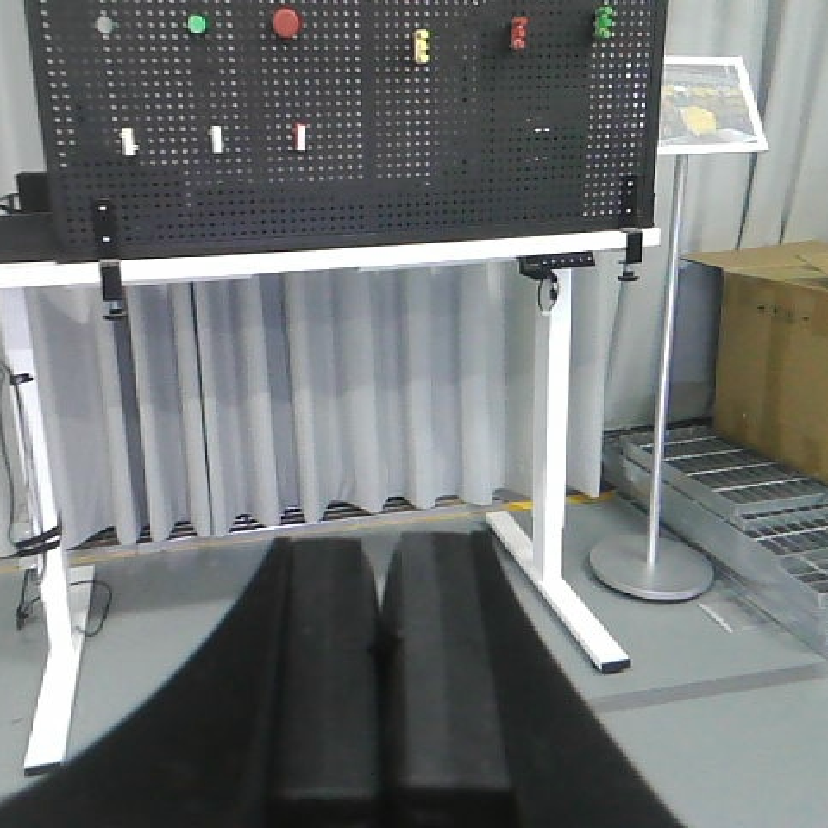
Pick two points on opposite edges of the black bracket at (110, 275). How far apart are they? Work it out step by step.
Physical size: about 18.0 cm
Endpoints: (102, 200), (115, 320)
Size in the image = sqrt((115 - 102)^2 + (320 - 200)^2) = 121 px
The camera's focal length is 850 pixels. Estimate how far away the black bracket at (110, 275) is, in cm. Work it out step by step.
Distance = focal length * physical size / size in the image = 850 * 18.0 / 121 = 126.4 cm
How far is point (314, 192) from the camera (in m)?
1.347
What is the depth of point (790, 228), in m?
2.495
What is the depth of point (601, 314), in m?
2.273
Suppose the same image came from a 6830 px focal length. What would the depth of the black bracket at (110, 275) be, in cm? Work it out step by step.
Distance = focal length * physical size / size in the image = 6830 * 18.0 / 121 = 1016.0 cm
